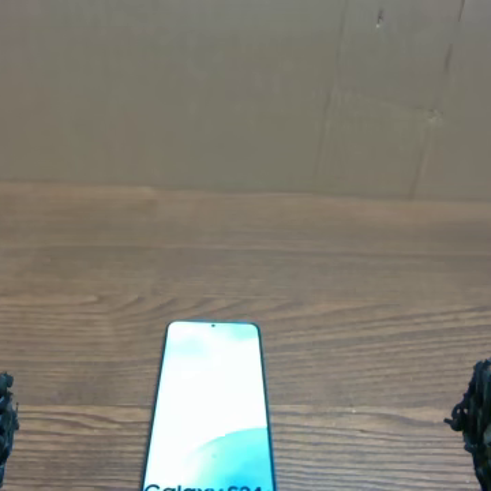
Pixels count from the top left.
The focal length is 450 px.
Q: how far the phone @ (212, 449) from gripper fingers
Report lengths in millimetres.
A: 187 mm.
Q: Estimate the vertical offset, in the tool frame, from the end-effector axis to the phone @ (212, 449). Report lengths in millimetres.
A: Down by 150 mm.
